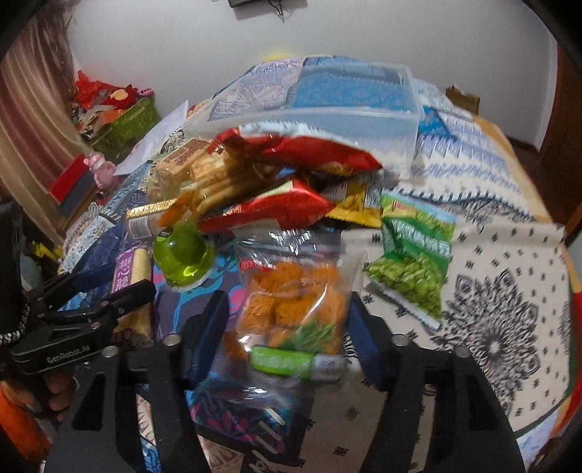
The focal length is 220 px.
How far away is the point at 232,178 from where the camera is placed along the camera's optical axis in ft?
0.535

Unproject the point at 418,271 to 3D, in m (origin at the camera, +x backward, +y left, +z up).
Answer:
(-0.102, -0.069, -0.016)

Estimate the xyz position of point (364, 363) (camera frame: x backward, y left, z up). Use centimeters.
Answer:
(-7.2, -3.0, -4.6)

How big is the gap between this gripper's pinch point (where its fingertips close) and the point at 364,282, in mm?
49

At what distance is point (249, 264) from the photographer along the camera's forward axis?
0.401 feet

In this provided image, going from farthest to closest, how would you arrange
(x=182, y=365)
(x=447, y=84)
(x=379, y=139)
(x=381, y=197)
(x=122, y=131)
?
(x=122, y=131) > (x=447, y=84) > (x=379, y=139) > (x=381, y=197) > (x=182, y=365)

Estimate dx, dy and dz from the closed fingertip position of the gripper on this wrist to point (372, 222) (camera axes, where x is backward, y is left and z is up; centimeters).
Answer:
(-1.9, -6.0, 5.0)

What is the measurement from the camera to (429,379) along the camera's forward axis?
0.056m

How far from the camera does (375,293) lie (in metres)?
0.125

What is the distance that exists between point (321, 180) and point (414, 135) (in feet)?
0.289

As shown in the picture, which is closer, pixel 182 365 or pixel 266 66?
pixel 182 365

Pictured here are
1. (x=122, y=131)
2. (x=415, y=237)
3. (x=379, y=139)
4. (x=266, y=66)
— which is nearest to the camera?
(x=415, y=237)

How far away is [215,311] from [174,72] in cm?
172.0

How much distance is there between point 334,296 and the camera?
4.09 inches

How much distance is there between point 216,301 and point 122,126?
1602mm

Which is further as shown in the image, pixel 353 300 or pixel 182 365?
pixel 353 300

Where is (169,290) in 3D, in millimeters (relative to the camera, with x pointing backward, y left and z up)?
(-164, 94, -40)

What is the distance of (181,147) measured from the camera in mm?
216

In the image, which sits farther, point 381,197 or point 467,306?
point 381,197

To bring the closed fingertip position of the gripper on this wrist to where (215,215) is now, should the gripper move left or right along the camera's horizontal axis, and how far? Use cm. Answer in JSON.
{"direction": "left", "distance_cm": 4.7}

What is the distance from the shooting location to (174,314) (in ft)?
0.483

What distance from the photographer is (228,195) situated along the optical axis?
15.9cm

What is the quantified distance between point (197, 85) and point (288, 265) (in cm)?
163.0

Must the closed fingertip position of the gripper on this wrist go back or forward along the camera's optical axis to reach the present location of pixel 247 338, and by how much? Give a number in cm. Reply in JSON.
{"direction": "back", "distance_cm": 3.2}

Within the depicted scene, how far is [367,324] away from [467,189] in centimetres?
17.3

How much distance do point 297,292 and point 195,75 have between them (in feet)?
5.369

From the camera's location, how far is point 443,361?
0.058 m
